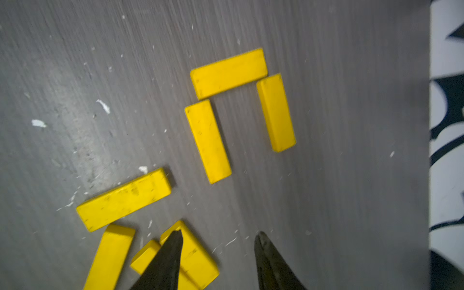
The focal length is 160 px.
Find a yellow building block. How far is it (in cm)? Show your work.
Pixel: (228, 74)
Opposite edges: (193, 85), (265, 62)
Size in the image = sqrt((265 - 193)^2 + (85 - 62)^2) = 76 px
Physical size ≈ 8.9 cm
Depth = focal length * physical size / size in the image = 160 * 8.9 / 76 = 18.7 cm
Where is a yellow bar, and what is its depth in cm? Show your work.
Pixel: (199, 112)
Opposite edges: (197, 145), (221, 137)
Size in the image = sqrt((221 - 197)^2 + (145 - 137)^2) = 25 px
Physical size ≈ 2.9 cm
Depth = focal length * physical size / size in the image = 160 * 2.9 / 25 = 18.6 cm
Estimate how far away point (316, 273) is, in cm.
27.9
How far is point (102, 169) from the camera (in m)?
0.177
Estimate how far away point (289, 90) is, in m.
0.223
